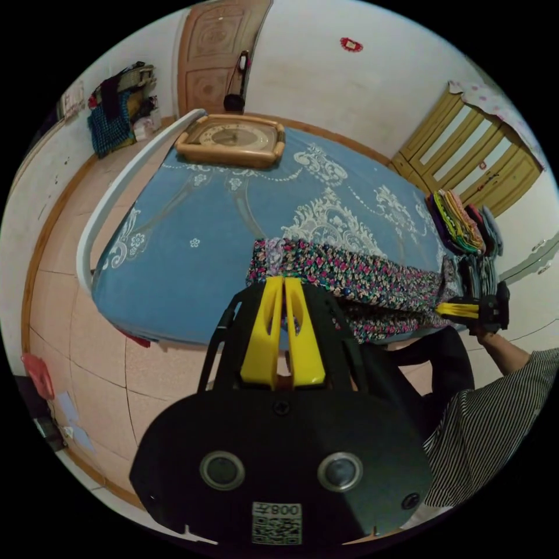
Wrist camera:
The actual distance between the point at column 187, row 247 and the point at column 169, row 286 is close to 11.1 cm.
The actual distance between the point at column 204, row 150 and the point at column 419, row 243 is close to 110.8 cm.
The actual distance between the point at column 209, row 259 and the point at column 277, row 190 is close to 34.6 cm.
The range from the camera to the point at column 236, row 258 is 41.0 cm.
